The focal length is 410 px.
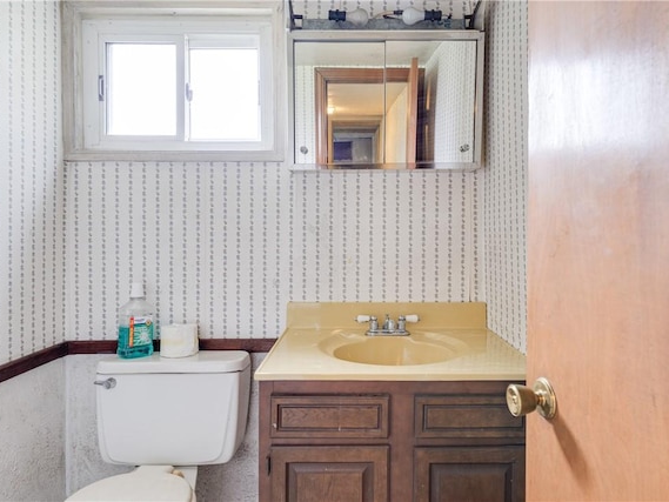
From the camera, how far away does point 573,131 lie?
1.81 feet

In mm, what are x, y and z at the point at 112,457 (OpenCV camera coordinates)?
(-706, 658, 1329)

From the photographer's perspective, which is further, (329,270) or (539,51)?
(329,270)

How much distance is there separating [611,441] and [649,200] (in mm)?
279

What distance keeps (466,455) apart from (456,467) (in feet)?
0.12

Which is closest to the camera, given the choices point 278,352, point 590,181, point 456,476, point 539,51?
point 590,181

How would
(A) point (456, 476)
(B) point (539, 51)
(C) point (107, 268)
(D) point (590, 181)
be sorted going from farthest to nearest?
(C) point (107, 268) → (A) point (456, 476) → (B) point (539, 51) → (D) point (590, 181)

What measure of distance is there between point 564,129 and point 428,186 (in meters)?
0.99

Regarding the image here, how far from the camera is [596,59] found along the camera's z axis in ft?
1.65

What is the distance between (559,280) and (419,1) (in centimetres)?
134

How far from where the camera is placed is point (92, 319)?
1543mm

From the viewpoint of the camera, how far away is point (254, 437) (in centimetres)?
153

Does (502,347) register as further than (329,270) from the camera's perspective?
No

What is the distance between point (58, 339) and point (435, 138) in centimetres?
151

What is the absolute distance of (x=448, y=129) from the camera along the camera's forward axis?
1.42 m

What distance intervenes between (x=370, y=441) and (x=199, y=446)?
23.6 inches

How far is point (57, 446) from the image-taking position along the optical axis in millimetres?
1478

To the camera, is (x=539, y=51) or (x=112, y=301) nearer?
(x=539, y=51)

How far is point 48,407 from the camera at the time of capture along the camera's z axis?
144 centimetres

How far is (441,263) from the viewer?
156 centimetres

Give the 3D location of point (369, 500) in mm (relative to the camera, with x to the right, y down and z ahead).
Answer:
(89, 629, 1046)

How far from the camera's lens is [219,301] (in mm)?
1553

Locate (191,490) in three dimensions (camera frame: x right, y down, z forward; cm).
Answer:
(-40, 66, 115)
